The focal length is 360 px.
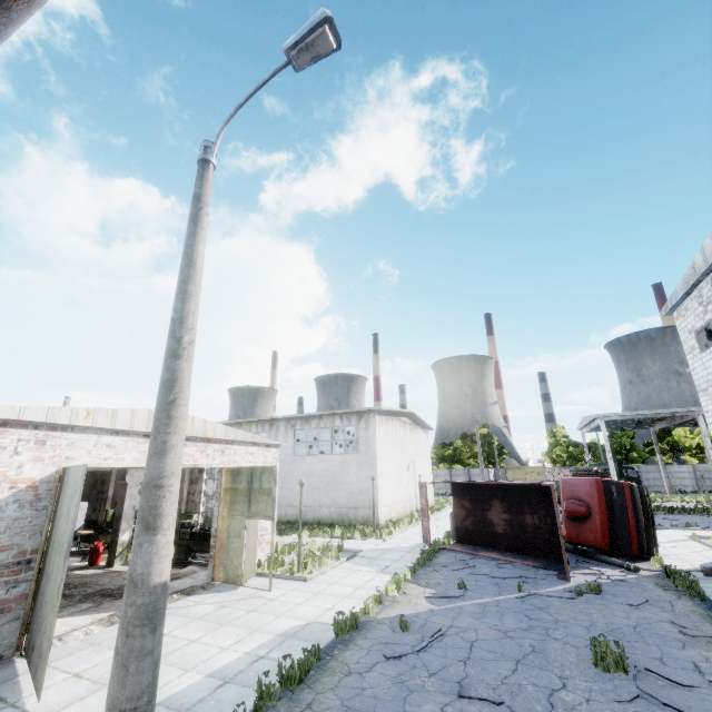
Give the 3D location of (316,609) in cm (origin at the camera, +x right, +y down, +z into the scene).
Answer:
(-113, 724, 1018)

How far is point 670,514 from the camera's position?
92.2 ft

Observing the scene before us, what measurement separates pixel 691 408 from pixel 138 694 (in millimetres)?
40181

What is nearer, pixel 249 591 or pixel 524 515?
pixel 249 591

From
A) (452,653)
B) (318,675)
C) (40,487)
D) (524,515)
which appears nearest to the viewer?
(318,675)

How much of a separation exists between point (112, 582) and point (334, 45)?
17023 mm

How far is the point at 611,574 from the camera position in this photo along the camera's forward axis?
41.8 ft

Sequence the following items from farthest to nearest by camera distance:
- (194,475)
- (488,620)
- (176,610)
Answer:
1. (194,475)
2. (176,610)
3. (488,620)

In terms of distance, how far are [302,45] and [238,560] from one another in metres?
14.0

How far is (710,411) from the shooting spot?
15898 mm

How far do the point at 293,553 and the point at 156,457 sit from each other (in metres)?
15.4

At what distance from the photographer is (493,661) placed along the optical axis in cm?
724

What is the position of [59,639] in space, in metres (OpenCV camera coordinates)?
(-7.03, 6.71, 8.44)

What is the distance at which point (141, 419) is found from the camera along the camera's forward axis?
35.7 ft

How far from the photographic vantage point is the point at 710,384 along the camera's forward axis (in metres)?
15.6

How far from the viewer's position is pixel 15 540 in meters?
8.02

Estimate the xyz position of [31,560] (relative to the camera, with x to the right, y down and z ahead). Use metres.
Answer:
(-7.50, 4.72, 8.23)

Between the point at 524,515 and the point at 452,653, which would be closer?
the point at 452,653

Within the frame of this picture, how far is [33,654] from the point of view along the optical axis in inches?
276

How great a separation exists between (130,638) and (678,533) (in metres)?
27.5

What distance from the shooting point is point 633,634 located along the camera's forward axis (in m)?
8.27

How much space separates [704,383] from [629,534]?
25.1 feet

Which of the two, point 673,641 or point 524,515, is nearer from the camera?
point 673,641
